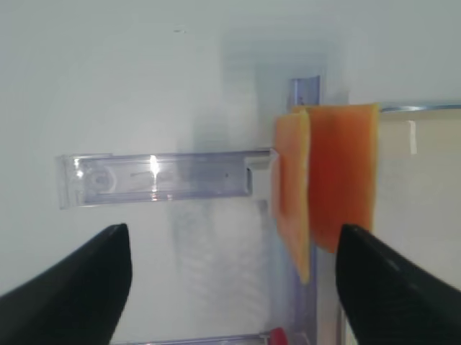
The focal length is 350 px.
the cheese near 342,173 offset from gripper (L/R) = Right by 60 mm
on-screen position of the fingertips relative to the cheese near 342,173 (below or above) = Below
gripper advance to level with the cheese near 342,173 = 73 mm
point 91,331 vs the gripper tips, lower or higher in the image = Lower
